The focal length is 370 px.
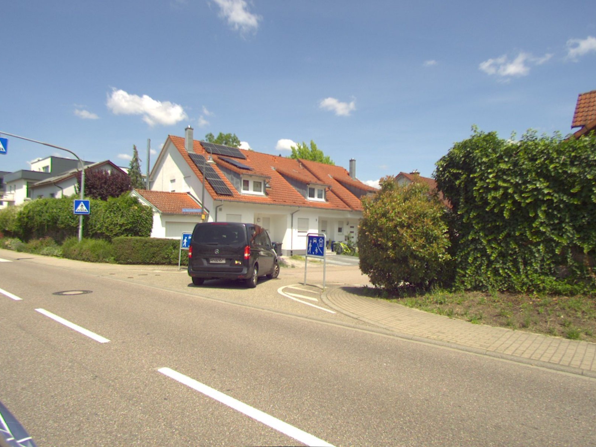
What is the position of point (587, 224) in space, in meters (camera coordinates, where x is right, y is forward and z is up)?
(5.15, 6.76, -0.01)

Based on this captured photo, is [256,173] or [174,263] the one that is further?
[256,173]

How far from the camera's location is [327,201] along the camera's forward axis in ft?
96.0

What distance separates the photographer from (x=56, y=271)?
1415 cm

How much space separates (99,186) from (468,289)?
92.1 feet

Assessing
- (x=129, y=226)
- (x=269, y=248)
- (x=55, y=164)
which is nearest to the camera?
(x=269, y=248)

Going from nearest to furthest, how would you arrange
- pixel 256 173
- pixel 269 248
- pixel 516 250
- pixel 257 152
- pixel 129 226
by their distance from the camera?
pixel 516 250 < pixel 269 248 < pixel 129 226 < pixel 256 173 < pixel 257 152

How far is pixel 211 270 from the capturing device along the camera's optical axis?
9873mm

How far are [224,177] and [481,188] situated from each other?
63.7ft

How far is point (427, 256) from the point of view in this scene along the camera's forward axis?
9292mm

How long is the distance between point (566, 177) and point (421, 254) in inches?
115

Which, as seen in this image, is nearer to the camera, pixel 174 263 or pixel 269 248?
pixel 269 248

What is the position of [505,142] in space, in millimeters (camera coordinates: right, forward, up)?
(4091, 7429, 1553)

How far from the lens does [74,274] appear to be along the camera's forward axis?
519 inches

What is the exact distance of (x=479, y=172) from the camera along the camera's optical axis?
7491mm

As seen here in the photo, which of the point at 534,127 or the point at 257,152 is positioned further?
the point at 257,152

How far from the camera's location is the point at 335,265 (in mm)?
22661

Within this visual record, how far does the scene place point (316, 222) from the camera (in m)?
28.2

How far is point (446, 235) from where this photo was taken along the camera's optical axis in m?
8.15

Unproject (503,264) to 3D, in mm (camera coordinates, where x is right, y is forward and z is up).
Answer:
(4089, 7520, -791)

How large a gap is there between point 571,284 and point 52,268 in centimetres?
1784

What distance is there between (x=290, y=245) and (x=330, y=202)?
5.33 m

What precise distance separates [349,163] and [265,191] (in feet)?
47.0
